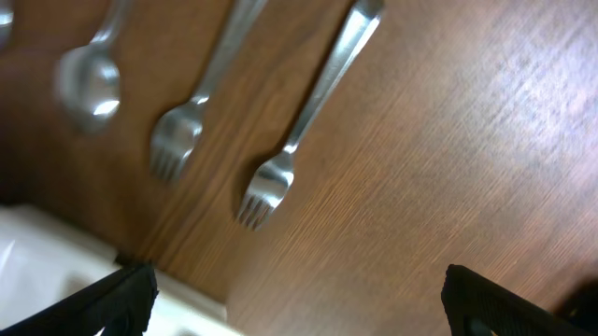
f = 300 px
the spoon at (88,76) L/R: Left.
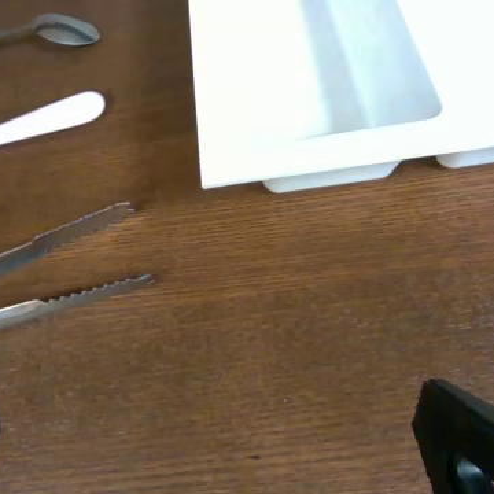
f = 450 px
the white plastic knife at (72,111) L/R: Left.
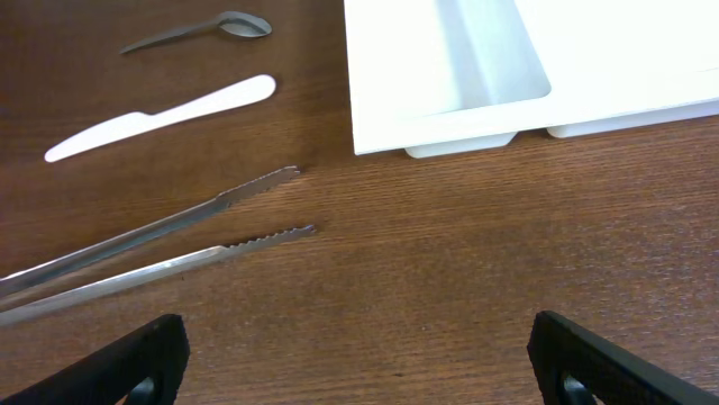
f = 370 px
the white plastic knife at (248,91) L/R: Left.
